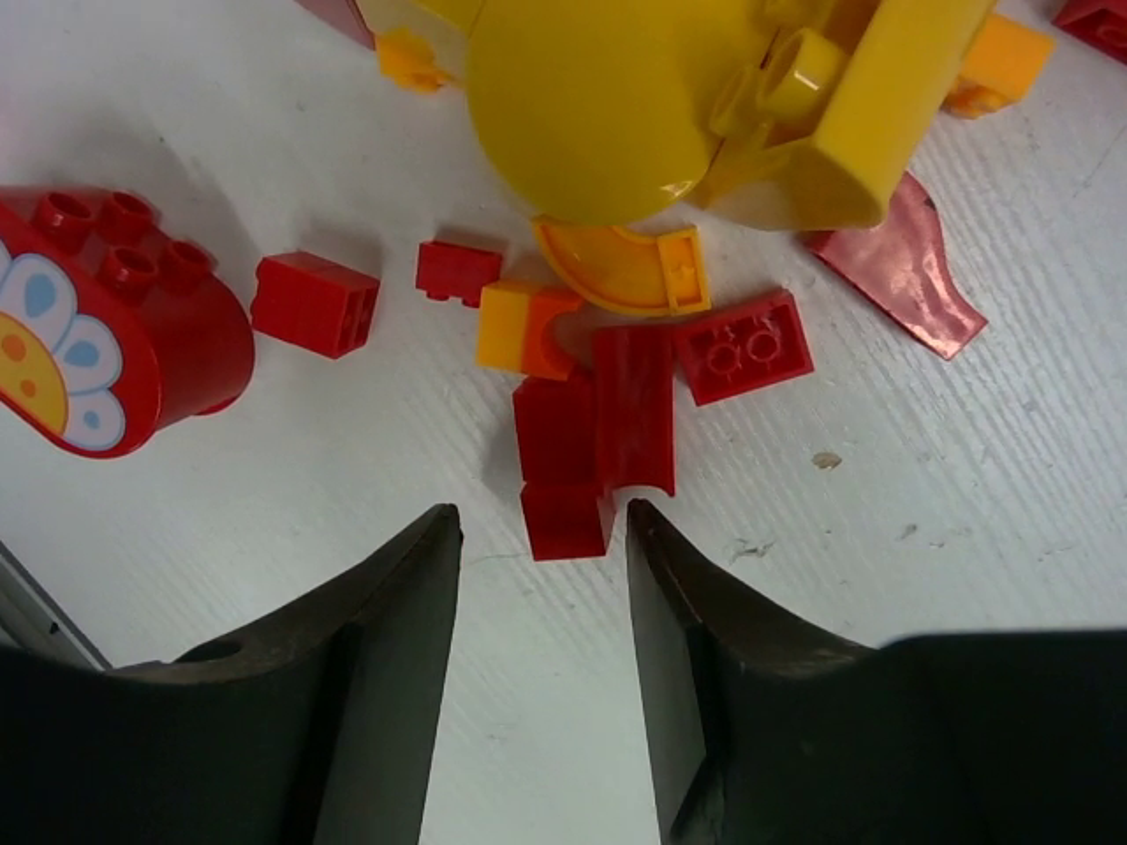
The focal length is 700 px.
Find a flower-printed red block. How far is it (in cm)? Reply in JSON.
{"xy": [106, 335], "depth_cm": 13.4}
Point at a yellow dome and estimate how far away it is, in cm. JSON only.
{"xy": [599, 97], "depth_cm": 9.9}
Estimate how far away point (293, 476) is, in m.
0.17
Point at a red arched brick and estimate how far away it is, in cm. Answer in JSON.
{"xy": [634, 409], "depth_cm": 14.1}
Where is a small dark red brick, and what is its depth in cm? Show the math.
Position in the image: (567, 523)
Edge pixels: (525, 521), (611, 521)
Apparent size = 611 - 525 = 86 px
Actual size ~ 1.9 cm
Distance from the camera = focal length * actual size / apparent size = 700 * 1.9 / 86 = 15.5 cm
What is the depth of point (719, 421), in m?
0.15
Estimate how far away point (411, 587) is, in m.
0.10
